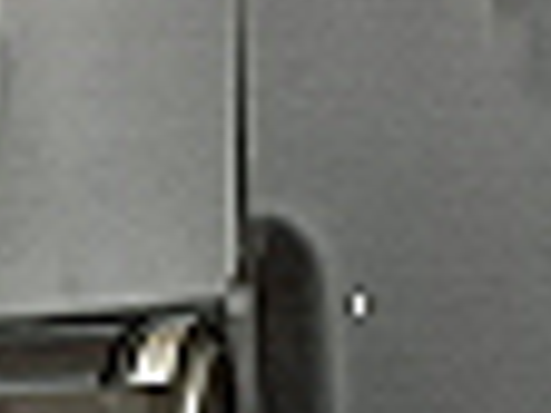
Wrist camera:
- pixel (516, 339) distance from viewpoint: 15.5in
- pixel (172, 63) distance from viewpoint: 20.1in
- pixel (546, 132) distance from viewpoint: 16.4in
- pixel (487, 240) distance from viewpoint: 16.1in
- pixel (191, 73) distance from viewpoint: 19.9in
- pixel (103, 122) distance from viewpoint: 20.2in
